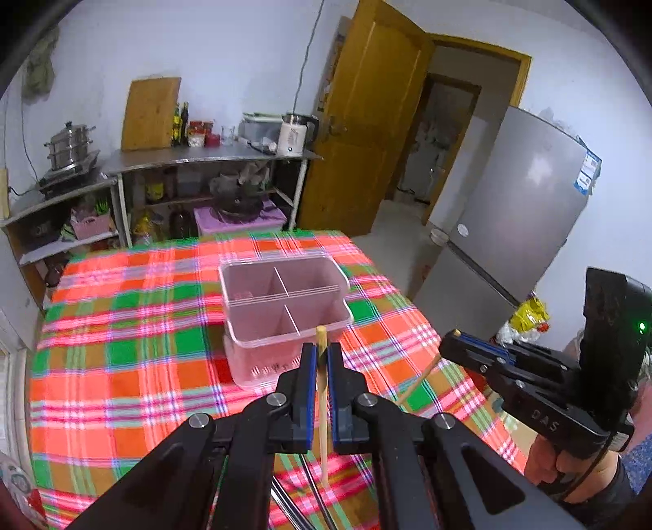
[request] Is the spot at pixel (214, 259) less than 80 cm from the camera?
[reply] Yes
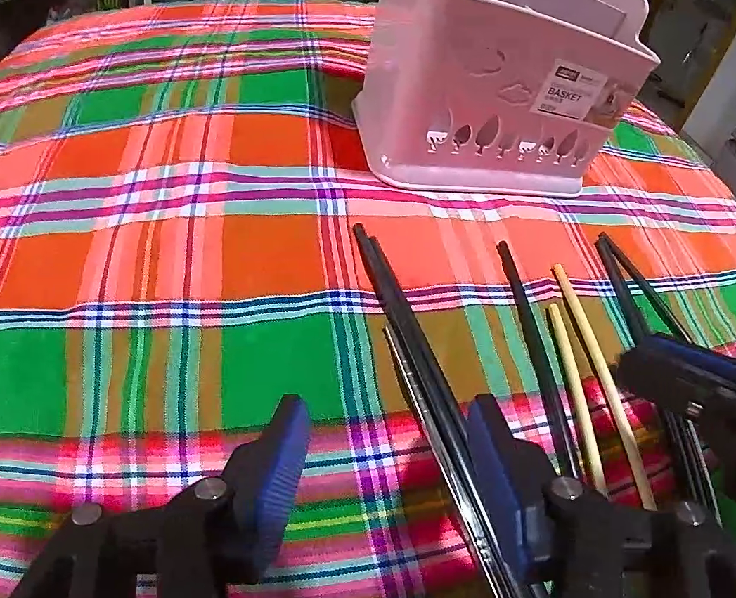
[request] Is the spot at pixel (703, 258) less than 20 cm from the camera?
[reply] No
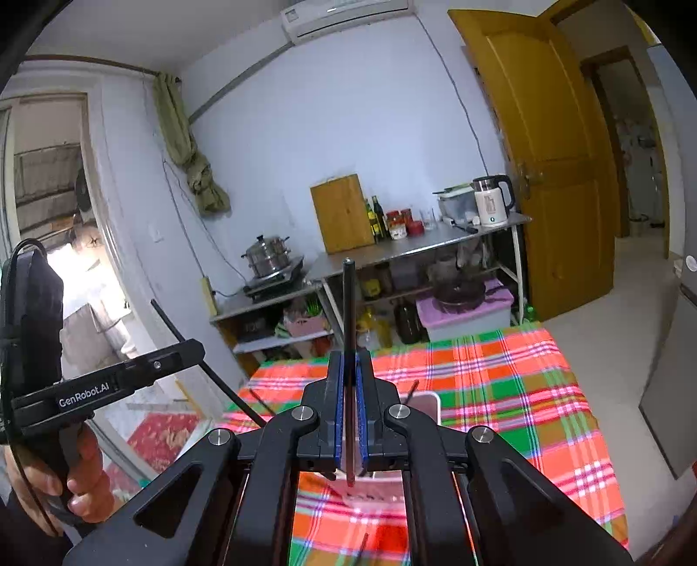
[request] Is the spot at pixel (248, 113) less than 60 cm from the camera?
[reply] No
